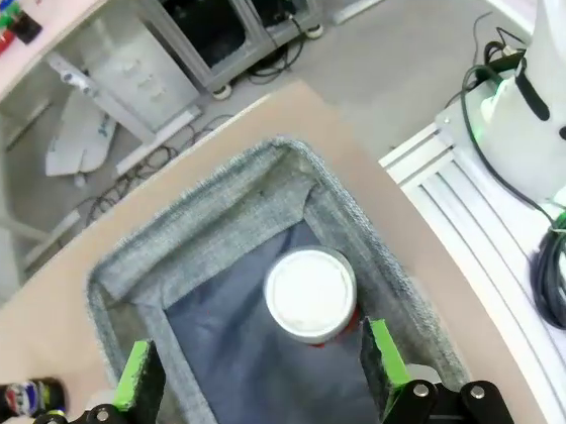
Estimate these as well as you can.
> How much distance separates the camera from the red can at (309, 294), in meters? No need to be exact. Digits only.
0.19
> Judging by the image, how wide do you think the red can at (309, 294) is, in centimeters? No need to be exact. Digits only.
5
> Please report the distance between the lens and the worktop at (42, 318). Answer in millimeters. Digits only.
409
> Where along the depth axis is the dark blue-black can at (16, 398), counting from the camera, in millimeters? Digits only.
303
